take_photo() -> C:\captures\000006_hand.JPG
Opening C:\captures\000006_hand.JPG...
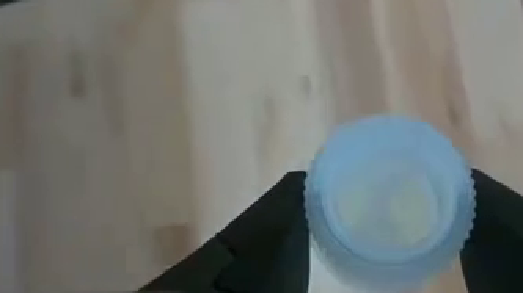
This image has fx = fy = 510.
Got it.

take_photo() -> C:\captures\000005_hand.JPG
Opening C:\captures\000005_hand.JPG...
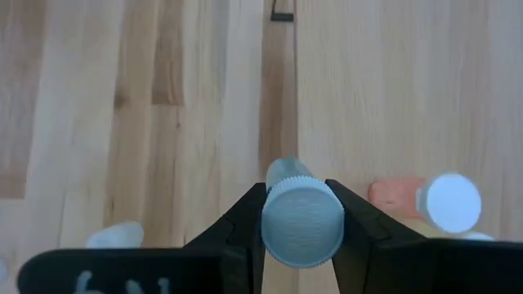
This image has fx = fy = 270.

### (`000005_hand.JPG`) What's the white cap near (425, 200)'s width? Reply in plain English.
Maybe 2.8 centimetres.

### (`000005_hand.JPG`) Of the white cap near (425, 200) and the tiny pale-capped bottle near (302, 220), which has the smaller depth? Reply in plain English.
The tiny pale-capped bottle, by the look of it.

